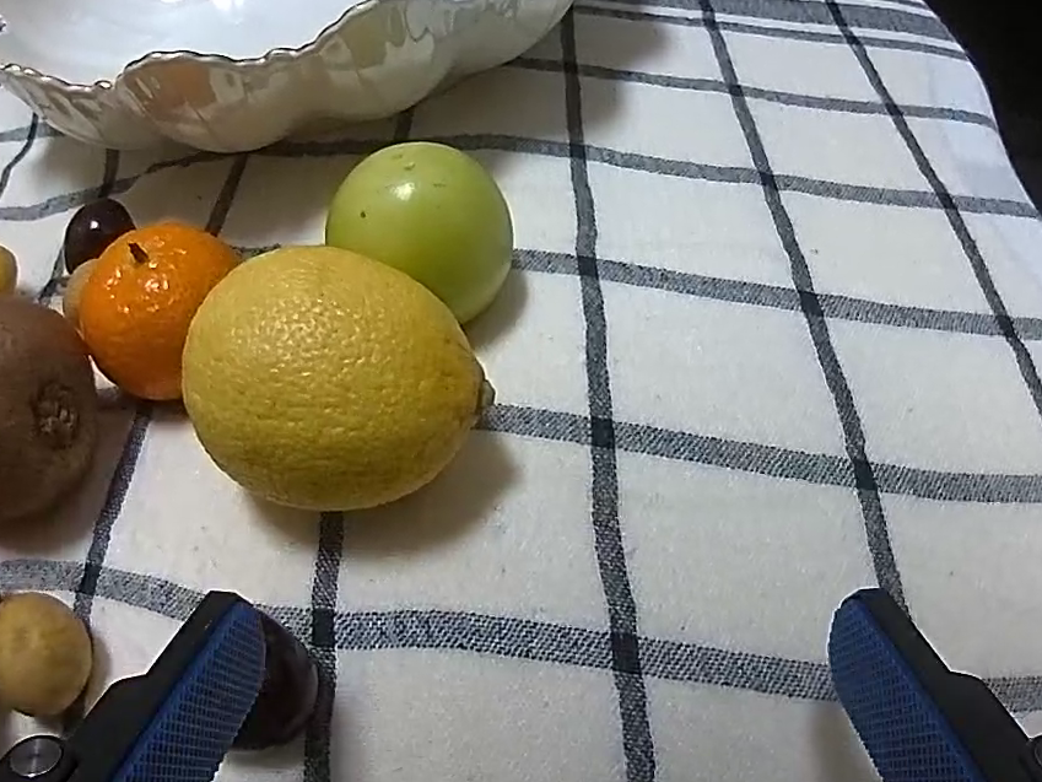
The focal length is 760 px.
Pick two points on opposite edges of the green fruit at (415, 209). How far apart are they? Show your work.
Actual size ≈ 4.5 cm
Opposite edges: (351, 172), (509, 265)
Size in pixels = √((509 - 351)² + (265 - 172)²) = 183 px
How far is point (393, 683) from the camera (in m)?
0.142
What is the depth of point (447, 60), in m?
0.211
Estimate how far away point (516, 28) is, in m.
0.218
